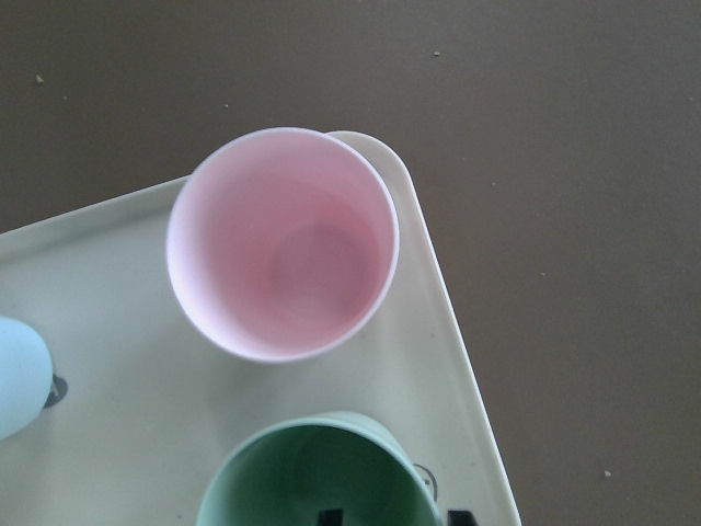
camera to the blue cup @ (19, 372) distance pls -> ~241 mm
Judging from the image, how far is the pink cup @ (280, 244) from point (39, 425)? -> ~147 mm
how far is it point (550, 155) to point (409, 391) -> ~132 mm
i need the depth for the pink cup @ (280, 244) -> ~245 mm
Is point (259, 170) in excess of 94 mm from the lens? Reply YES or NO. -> YES
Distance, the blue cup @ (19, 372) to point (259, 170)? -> ~160 mm
